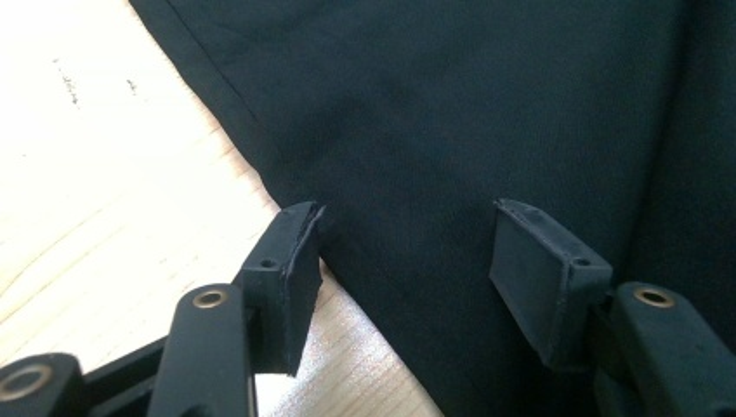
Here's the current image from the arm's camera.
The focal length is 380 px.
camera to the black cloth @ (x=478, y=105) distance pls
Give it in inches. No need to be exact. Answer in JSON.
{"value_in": 5}
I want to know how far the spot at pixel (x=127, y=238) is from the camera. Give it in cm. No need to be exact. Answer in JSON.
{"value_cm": 12}
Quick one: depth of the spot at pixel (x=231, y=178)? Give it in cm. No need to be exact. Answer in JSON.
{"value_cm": 13}
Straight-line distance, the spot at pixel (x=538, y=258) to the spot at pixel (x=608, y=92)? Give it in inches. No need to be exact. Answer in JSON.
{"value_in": 3}
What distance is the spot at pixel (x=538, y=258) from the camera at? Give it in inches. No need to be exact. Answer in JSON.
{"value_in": 3}
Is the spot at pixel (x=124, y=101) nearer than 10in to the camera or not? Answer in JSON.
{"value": true}
